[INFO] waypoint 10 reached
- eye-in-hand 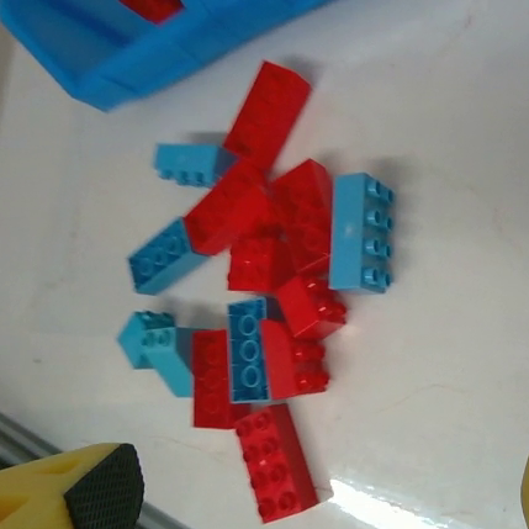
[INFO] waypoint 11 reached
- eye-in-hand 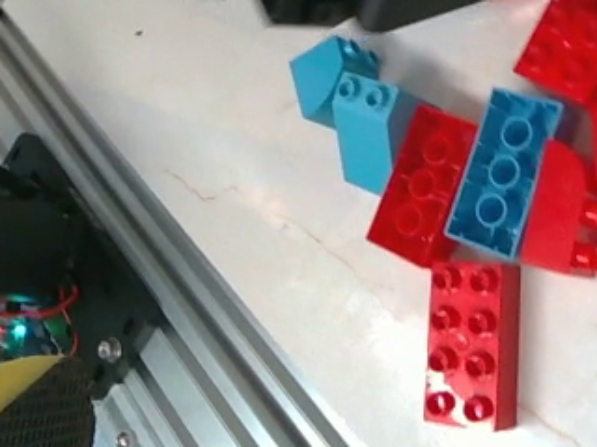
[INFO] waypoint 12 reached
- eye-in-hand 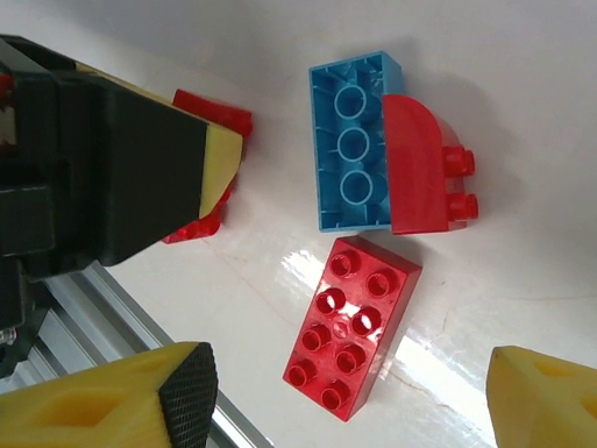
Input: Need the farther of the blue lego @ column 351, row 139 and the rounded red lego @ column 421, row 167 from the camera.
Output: The blue lego.
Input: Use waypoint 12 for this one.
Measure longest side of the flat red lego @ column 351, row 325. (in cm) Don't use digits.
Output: Six centimetres.
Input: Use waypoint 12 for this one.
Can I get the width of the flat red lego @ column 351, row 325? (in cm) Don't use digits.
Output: Three centimetres.
